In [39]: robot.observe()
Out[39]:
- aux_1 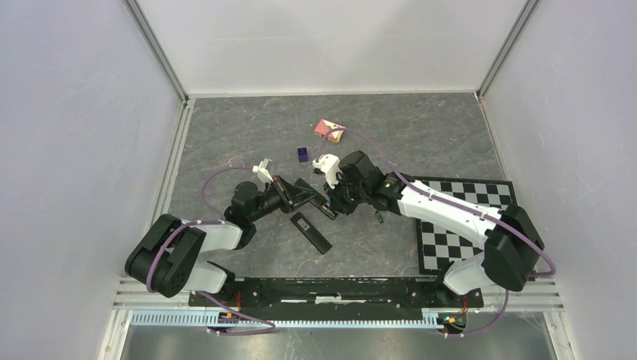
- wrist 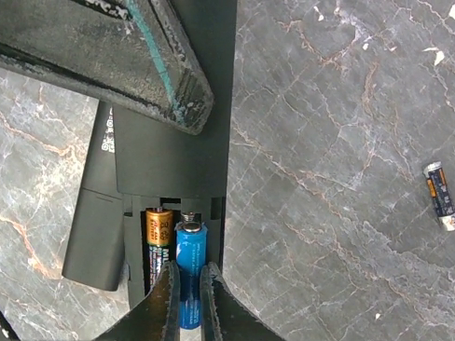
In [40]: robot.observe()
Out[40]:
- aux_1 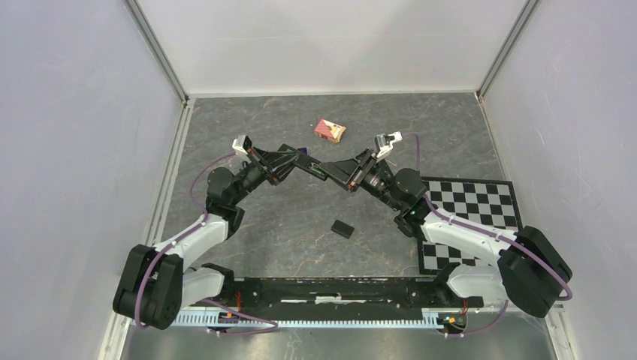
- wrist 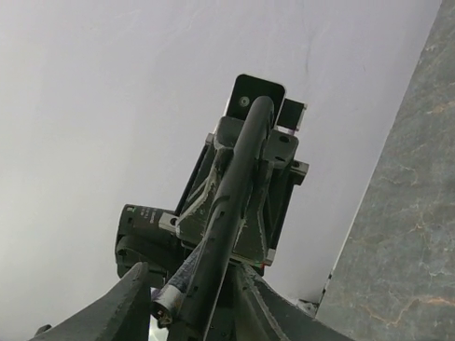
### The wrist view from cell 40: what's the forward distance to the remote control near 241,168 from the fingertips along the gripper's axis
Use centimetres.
4.9 cm

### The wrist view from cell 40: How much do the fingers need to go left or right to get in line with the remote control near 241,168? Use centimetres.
right 2.1 cm

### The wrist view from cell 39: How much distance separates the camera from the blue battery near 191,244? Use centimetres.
13.6 cm

